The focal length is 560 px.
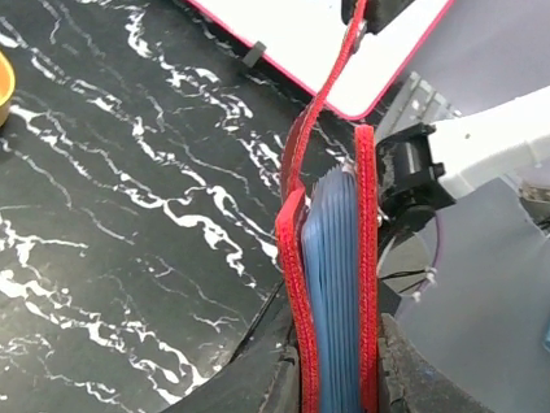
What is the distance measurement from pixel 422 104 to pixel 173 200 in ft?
1.381

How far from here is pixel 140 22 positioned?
64.2 cm

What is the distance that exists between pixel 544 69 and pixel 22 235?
25.39 inches

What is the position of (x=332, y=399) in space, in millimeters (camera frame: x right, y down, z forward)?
(11, 38, 107)

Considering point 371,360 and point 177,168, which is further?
point 177,168

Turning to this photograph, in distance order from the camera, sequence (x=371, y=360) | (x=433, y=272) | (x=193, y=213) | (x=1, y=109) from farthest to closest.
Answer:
(x=433, y=272), (x=193, y=213), (x=1, y=109), (x=371, y=360)

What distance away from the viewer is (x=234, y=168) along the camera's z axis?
0.608 m

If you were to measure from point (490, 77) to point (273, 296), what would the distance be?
1.505ft

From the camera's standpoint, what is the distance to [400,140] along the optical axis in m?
0.539

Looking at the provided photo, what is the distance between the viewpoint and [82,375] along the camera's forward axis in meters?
0.451

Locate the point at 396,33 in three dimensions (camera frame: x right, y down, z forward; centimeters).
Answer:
(14.1, -19.9, 64.7)

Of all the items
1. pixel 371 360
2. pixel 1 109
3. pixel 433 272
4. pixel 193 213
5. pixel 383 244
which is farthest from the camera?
pixel 433 272

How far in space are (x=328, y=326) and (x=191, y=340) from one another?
41.2 centimetres

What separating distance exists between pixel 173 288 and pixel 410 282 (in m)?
0.281

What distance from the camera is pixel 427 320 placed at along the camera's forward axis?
631 mm

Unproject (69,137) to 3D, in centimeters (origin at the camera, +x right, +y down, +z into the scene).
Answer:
(-18.4, -6.2, 54.3)

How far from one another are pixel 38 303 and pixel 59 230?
6.6 cm

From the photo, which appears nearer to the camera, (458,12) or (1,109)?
(1,109)

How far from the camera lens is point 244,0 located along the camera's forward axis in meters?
0.653

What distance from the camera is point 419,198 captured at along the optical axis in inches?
20.92

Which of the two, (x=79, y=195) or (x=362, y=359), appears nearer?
(x=362, y=359)

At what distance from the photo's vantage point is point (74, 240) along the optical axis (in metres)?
0.499

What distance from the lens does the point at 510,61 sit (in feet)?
2.418
